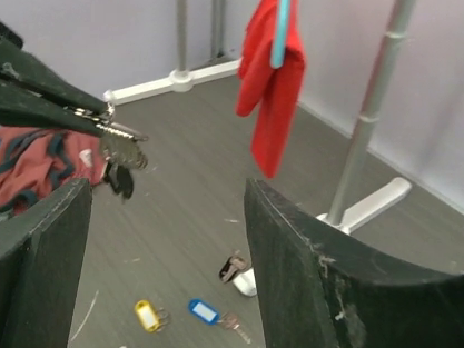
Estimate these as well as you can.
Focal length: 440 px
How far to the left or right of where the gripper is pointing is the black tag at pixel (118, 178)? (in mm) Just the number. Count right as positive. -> -37
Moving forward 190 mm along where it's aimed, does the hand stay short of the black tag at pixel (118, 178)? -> No
